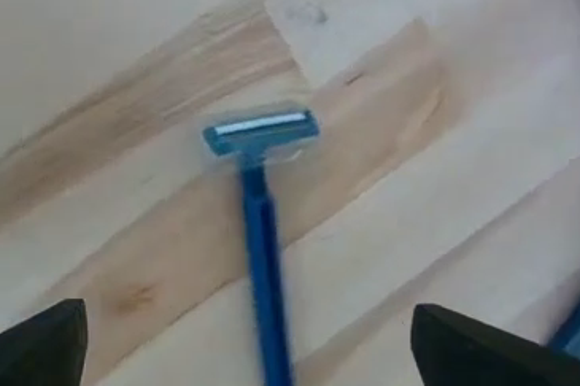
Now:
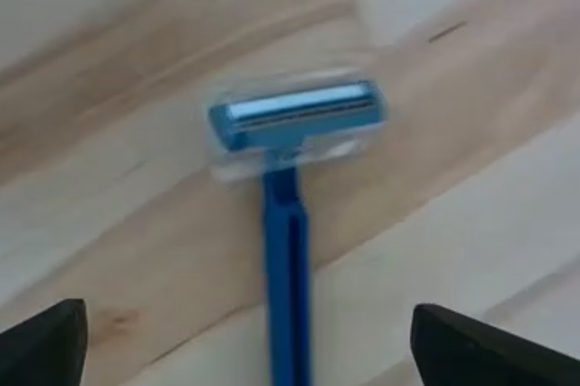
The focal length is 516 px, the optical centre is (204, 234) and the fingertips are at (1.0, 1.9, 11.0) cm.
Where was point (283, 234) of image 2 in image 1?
[258, 220]
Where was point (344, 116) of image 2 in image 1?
[293, 131]
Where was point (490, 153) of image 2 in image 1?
[397, 158]
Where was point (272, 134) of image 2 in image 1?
[246, 143]
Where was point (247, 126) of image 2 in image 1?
[228, 138]
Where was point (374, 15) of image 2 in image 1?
[307, 69]
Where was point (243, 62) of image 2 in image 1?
[223, 102]
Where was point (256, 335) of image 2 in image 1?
[244, 302]
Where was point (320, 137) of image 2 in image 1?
[278, 147]
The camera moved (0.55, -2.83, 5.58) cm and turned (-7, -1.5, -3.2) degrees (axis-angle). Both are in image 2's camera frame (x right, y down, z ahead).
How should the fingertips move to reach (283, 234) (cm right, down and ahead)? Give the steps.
Same point in image 1: (258, 220)
Lens distortion: small
With the camera's turn undone = (258, 220) rotated by (7, 1.5, 3.2) degrees = (275, 160)
Parallax in y = 160 - 234 = -74 px
Pixels from centre = 160 - 234 = -74 px
Depth = (focal length * move down - pixels from centre * move ahead) / parallax = (516 * (-2.83) - (-74) * 5.58) / (-74) = (-1460.28 - (-412.92)) / (-74) = -1047.36 / (-74) = 14.2 cm
Right of the camera = (x - centre x) * depth / focal length = (283 - 204) * 14.2 / 516 = 2.2 cm
Down from the camera = (y - centre y) * depth / focal length = (234 - 234) * 14.2 / 516 = 0.0 cm
From the fingertips = (right, down, depth) - fingertips = (2.2, 0.0, 14.2) - (1.0, 1.9, 11.0) = (1.2, -1.9, 3.2) cm
Between the fingers? no
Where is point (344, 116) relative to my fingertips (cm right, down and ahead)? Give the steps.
Same point in image 1: (293, 131)
Lens distortion: small
With the camera's turn undone = (293, 131) rotated by (7, 1.5, 3.2) degrees = (318, 69)
Parallax in y = 69 - 116 = -47 px
Pixels from centre = 69 - 234 = -165 px
Depth = (focal length * move down - pixels from centre * move ahead) / parallax = (516 * (-2.83) - (-165) * 5.58) / (-47) = (-1460.28 - (-920.7)) / (-47) = -539.58 / (-47) = 11.5 cm
Right of the camera = (x - centre x) * depth / focal length = (344 - 204) * 11.5 / 516 = 3.1 cm
Down from the camera = (y - centre y) * depth / focal length = (116 - 234) * 11.5 / 516 = -2.6 cm
From the fingertips = (right, down, depth) - fingertips = (3.1, -2.6, 11.5) - (1.0, 1.9, 11.0) = (2.1, -4.5, 0.5) cm
Between the fingers? no
